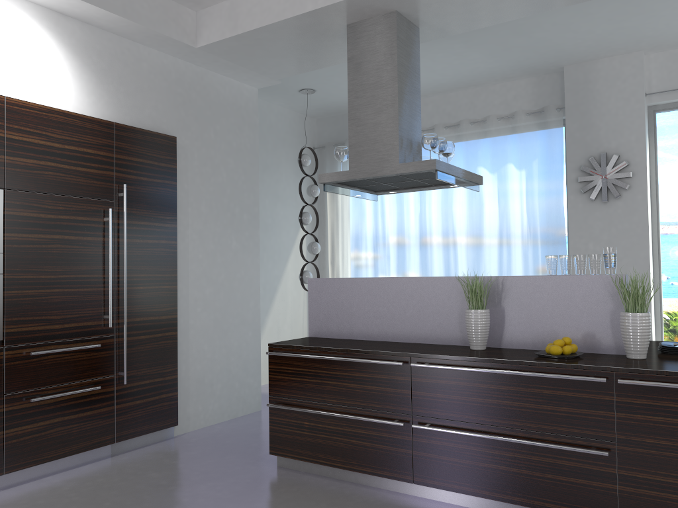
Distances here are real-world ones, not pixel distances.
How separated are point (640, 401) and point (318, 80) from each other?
490cm

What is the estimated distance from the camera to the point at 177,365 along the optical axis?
4845 millimetres

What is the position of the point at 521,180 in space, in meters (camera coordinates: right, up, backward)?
(2.02, 0.81, -6.51)

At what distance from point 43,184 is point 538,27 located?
427 cm

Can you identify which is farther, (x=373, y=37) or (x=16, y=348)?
(x=373, y=37)

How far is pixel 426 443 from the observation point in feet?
11.1

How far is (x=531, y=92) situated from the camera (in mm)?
6571

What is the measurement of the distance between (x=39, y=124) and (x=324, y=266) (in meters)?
4.59

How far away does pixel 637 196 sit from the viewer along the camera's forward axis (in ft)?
19.1

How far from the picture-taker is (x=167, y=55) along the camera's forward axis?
4939 mm

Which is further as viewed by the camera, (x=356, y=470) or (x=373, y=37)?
(x=373, y=37)

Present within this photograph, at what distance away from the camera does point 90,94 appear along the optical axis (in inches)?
170

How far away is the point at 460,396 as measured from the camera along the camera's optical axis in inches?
129

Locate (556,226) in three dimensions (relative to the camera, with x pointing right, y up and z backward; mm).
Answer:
(2332, 295, -6295)

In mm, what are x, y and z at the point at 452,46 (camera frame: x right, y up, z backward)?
(1092, 1996, -5645)

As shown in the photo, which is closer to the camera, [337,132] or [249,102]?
[249,102]

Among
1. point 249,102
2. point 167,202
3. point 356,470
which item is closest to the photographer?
point 356,470

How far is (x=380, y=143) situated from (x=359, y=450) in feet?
6.91

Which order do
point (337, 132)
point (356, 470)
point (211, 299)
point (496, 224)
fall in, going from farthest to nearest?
1. point (337, 132)
2. point (496, 224)
3. point (211, 299)
4. point (356, 470)

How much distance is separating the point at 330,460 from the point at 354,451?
20 centimetres

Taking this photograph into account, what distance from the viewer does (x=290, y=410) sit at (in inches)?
156

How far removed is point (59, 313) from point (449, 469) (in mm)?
2745

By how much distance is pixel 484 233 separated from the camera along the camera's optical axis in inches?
268
